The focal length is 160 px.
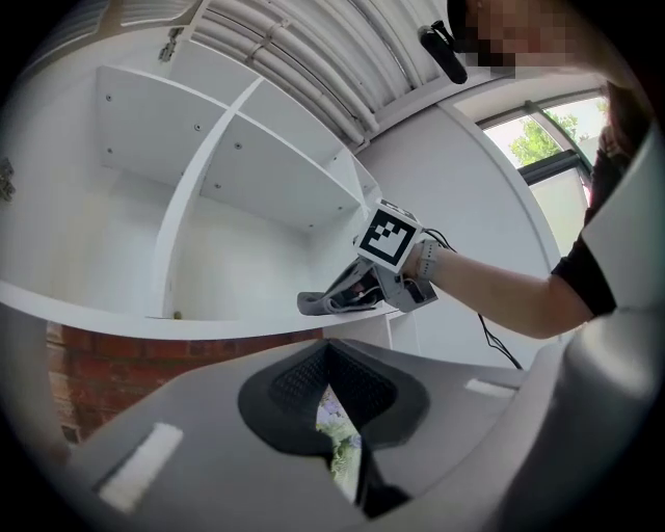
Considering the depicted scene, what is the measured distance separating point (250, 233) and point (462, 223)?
1.065 m

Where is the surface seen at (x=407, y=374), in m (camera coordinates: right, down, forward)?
(0.037, 0.052, 0.061)

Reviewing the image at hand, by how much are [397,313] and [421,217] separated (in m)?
0.767

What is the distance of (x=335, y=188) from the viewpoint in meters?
0.385

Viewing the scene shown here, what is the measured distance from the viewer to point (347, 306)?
0.765 ft

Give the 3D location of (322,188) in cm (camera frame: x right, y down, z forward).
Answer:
(-2.0, -19.6, 38.0)

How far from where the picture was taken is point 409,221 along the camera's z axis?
0.538ft

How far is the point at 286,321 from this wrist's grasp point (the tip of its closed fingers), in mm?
74

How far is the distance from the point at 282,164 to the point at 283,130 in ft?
1.064

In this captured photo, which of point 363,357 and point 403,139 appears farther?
point 403,139

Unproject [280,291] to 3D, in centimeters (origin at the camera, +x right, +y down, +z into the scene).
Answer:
(-14.6, 7.8, 44.0)

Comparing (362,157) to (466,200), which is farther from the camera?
(362,157)

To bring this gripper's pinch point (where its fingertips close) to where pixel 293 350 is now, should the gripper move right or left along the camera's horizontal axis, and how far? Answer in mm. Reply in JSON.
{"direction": "left", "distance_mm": 31}

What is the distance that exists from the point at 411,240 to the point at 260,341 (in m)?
0.455

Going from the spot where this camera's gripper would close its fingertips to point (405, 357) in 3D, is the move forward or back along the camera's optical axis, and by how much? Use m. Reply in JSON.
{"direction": "back", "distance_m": 0.034}

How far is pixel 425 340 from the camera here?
0.764 metres

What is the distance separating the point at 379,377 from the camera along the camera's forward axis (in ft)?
0.208

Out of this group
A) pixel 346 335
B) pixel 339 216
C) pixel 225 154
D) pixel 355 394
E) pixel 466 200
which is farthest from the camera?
pixel 466 200

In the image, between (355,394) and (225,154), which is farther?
(225,154)

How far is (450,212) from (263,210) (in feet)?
3.332

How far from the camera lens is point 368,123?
0.952 meters

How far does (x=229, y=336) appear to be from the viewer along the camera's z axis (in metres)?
0.112

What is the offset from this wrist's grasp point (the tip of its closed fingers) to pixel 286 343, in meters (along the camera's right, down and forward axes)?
(-0.150, 0.201, 0.353)

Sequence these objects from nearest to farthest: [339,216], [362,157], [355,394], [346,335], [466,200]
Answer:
1. [355,394]
2. [346,335]
3. [339,216]
4. [466,200]
5. [362,157]

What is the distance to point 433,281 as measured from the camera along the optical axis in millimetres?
199

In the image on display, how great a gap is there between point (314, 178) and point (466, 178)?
1.058 m

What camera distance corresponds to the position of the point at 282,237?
49.9 cm
